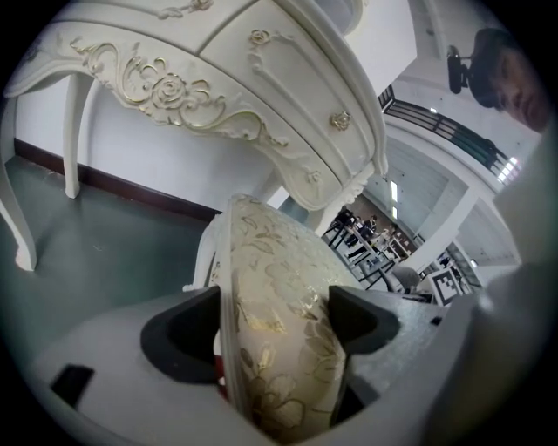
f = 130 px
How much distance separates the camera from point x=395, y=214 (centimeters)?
Approximately 385.9 cm.

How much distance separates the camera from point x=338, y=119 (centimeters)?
Approximately 15.9 cm.

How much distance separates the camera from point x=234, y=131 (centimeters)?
Approximately 14.6 cm.

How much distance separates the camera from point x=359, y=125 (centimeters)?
Approximately 18.2 cm.

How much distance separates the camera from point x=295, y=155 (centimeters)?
Approximately 19.6 cm.

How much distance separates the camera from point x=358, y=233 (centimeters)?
Approximately 250.1 cm.

